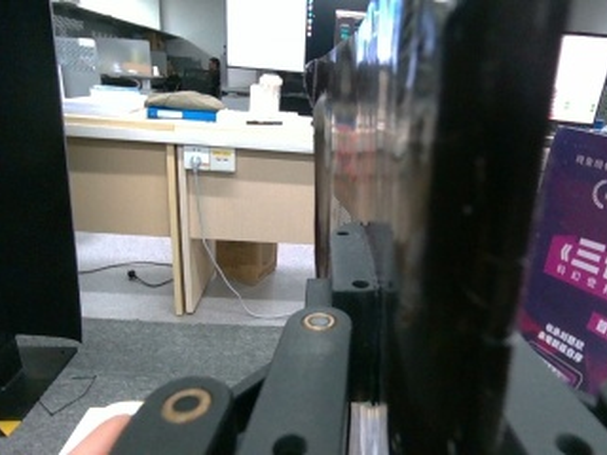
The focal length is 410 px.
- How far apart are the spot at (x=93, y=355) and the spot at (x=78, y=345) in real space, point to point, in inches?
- About 3.2 inches
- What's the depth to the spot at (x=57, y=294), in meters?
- About 1.225 meters
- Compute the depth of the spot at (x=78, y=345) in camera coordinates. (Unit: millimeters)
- About 1463 millimeters
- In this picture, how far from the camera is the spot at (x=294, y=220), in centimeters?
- About 151.7 centimeters
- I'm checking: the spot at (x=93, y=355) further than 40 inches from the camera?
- Yep
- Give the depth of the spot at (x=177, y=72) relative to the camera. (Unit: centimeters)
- About 500.9 centimeters
